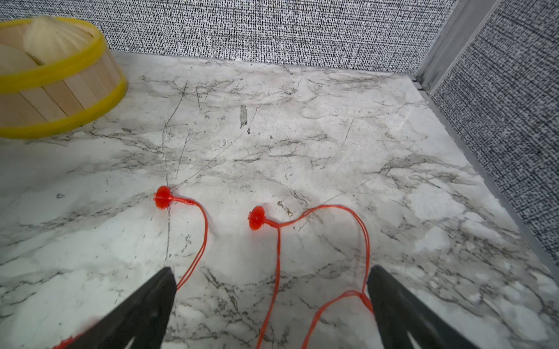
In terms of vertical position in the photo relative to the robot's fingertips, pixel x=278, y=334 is further down.
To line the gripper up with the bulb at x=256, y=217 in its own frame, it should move 0.6 in to the left and 1.0 in down.
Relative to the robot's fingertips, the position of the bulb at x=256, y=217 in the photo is higher.
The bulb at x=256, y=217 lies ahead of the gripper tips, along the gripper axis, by 2.9 in.
